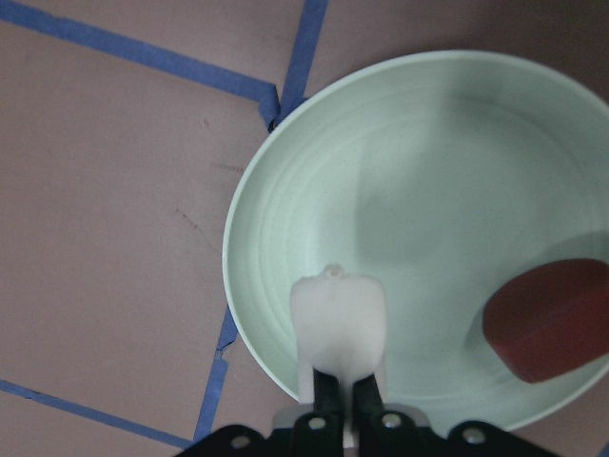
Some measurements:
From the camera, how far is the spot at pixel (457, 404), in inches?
The spot at pixel (457, 404) sits about 9.6 in away.

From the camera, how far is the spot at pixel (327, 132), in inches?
The spot at pixel (327, 132) sits about 7.9 in away.

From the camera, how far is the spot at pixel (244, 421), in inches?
The spot at pixel (244, 421) sits about 11.3 in away.

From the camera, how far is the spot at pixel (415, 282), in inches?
The spot at pixel (415, 282) sits about 9.2 in away.

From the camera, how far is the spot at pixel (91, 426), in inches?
The spot at pixel (91, 426) sits about 12.0 in away.

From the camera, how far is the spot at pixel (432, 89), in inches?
The spot at pixel (432, 89) sits about 7.3 in away.

